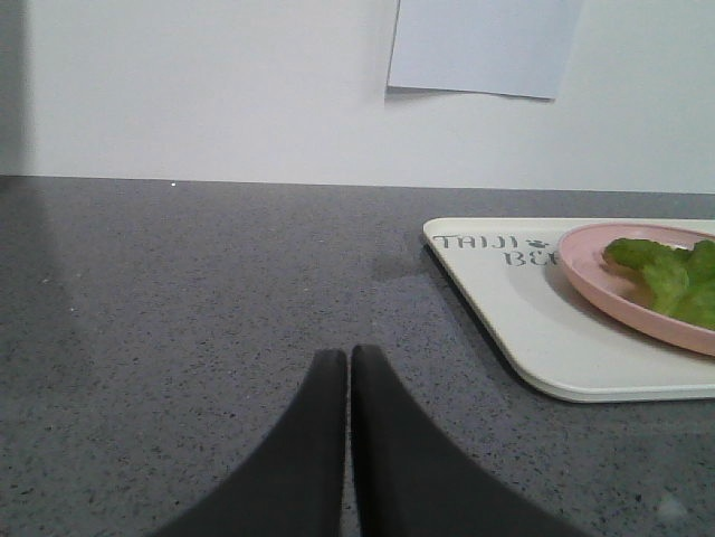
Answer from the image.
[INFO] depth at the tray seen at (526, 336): 0.37 m
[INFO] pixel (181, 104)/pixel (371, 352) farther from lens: Pixel (181, 104)
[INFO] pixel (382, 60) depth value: 0.63 m
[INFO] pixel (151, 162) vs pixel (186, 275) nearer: Pixel (186, 275)
